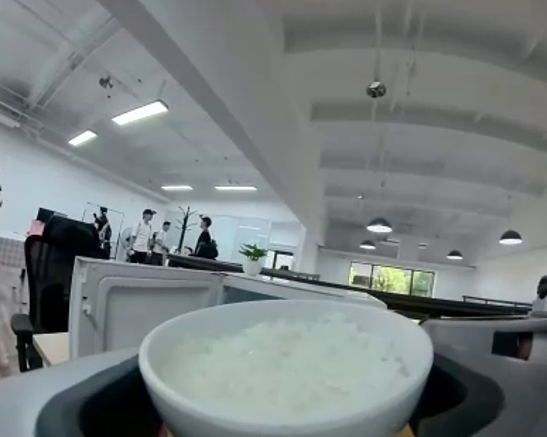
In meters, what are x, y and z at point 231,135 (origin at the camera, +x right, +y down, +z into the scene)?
(-0.392, -0.777, 1.927)

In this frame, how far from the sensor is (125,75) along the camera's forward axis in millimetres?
2596

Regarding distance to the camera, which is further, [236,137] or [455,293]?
[455,293]

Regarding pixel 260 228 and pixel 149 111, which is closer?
pixel 149 111

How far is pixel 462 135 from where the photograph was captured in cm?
281.1

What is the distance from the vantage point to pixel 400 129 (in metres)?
3.214

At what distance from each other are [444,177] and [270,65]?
3.972 metres

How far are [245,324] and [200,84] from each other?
65.71 inches

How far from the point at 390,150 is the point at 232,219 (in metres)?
4.049

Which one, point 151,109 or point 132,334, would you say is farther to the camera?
point 151,109

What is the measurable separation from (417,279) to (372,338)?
6.860 metres

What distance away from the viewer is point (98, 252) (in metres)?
1.128

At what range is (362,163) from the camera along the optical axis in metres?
4.345

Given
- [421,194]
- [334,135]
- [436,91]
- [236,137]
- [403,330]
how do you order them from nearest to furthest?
[403,330] → [236,137] → [436,91] → [334,135] → [421,194]

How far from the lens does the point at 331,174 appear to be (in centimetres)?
481.0

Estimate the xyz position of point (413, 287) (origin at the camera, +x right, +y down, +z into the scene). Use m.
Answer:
(4.060, 1.940, 5.269)

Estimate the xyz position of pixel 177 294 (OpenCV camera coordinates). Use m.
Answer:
(-0.213, 0.164, 0.429)

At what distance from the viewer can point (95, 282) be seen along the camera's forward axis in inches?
10.41

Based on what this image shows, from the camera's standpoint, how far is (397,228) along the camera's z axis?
226.89 inches

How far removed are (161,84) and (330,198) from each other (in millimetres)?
4461

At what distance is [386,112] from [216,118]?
2743 millimetres

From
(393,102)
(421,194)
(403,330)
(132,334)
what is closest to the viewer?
(403,330)

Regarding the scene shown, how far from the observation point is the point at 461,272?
5.015 meters
